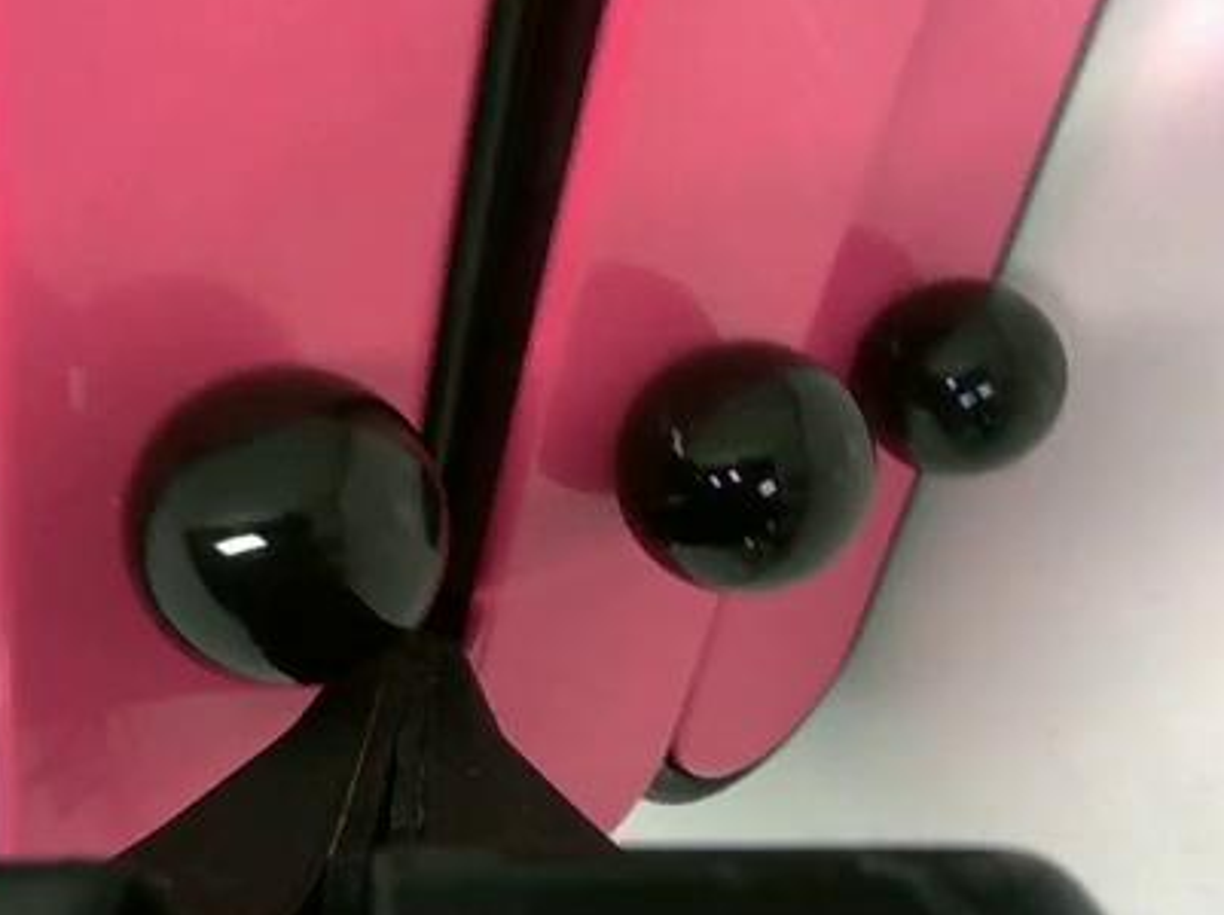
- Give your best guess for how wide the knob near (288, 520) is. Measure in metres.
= 0.029
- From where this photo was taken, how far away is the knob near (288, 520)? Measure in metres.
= 0.105
